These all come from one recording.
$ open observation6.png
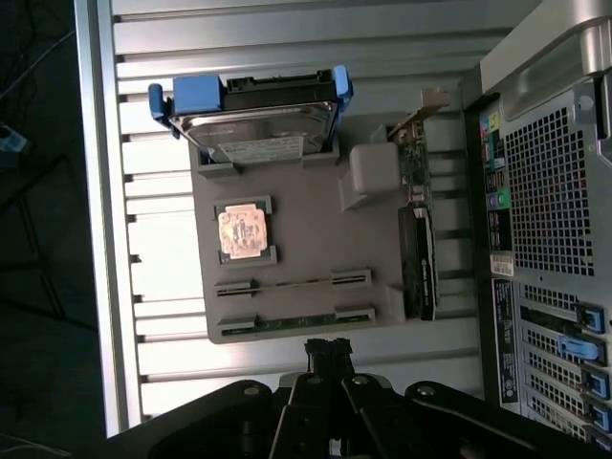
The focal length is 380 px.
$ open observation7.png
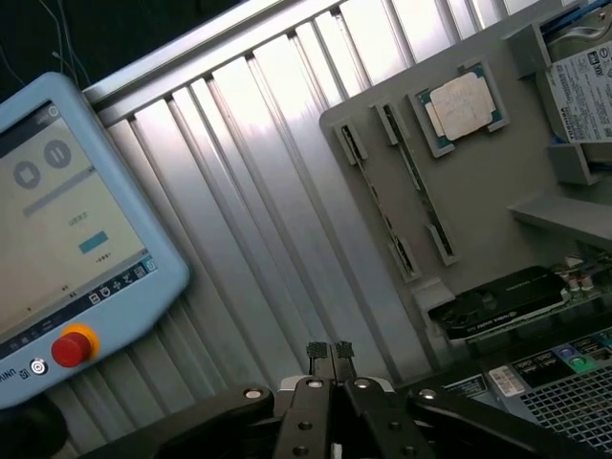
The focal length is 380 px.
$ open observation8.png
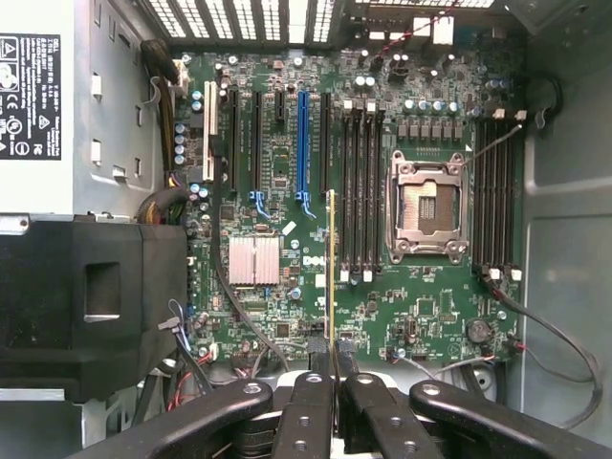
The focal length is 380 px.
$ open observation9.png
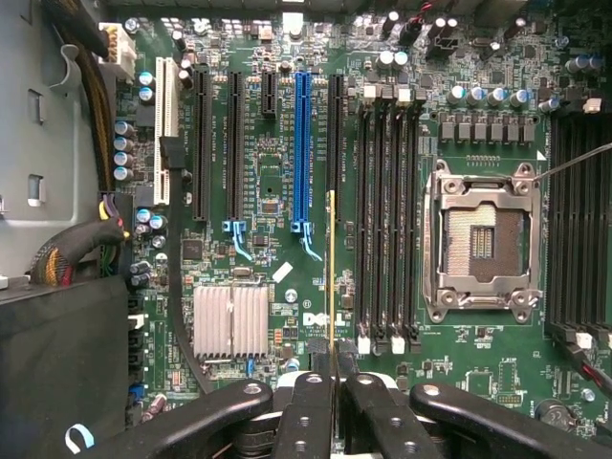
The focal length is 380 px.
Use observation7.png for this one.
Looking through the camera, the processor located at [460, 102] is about 12 inches away.
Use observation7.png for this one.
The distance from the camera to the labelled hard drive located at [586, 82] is 10 inches.
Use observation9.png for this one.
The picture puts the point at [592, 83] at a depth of 9 inches.
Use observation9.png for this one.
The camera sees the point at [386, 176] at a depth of 9 inches.
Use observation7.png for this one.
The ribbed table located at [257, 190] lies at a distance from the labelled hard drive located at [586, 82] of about 10 inches.
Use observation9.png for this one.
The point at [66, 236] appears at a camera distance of 7 inches.
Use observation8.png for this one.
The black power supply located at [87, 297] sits 8 inches from the camera.
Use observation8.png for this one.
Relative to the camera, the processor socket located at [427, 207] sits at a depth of 14 inches.
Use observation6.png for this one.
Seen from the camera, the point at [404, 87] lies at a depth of 15 inches.
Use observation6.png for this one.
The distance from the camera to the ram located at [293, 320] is 14 inches.
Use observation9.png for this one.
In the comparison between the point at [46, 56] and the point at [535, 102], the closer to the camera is the point at [46, 56].
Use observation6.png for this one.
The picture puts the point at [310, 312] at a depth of 14 inches.
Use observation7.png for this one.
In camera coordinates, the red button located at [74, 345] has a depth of 13 inches.
